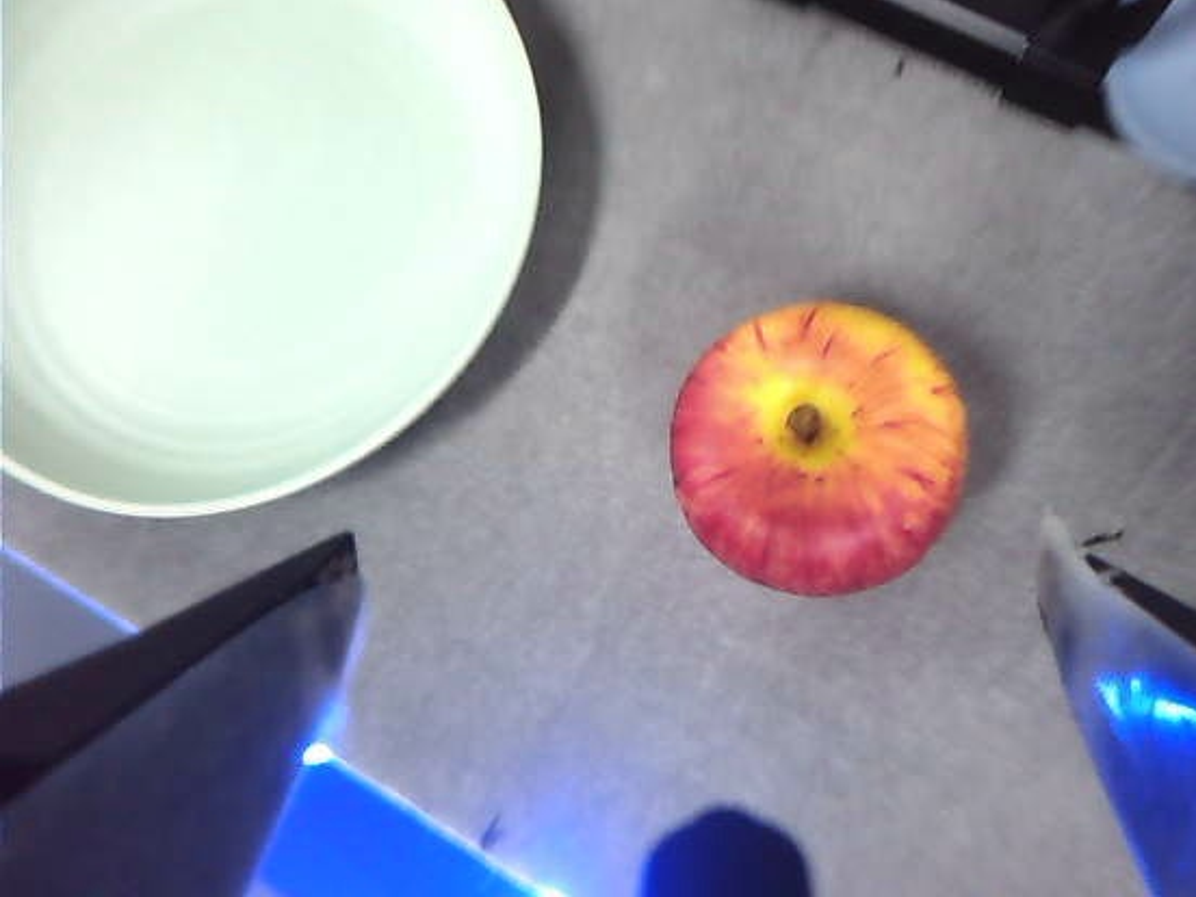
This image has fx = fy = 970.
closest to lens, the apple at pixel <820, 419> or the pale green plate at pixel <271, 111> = The apple.
